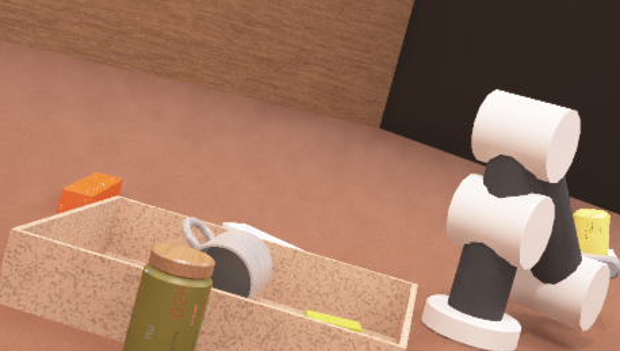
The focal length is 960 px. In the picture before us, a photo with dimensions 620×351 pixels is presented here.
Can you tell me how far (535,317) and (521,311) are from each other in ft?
0.099

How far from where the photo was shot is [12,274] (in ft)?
3.107

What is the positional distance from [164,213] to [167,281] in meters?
0.415

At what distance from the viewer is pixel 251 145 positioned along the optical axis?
2899 millimetres

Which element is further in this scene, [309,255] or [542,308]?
[542,308]

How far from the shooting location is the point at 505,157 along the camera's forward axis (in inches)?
49.68

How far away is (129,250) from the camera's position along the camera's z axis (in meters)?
1.235

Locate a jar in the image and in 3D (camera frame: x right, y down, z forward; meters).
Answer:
[167, 319], at (-0.121, 0.122, 0.820)

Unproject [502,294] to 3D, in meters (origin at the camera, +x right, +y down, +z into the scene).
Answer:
(0.259, 0.160, 1.282)

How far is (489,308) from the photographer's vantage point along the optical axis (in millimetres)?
1277

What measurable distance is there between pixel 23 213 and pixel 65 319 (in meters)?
0.430

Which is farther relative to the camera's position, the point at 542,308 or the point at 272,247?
the point at 542,308

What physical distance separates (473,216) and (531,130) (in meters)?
0.137

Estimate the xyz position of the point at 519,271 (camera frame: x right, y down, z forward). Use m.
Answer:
(0.306, 0.140, 1.396)

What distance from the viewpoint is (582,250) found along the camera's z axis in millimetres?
1636

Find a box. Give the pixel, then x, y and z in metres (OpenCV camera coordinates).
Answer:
(88,191), at (-0.322, 0.023, 1.399)

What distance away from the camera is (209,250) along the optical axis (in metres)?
1.171

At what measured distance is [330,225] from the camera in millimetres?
1891
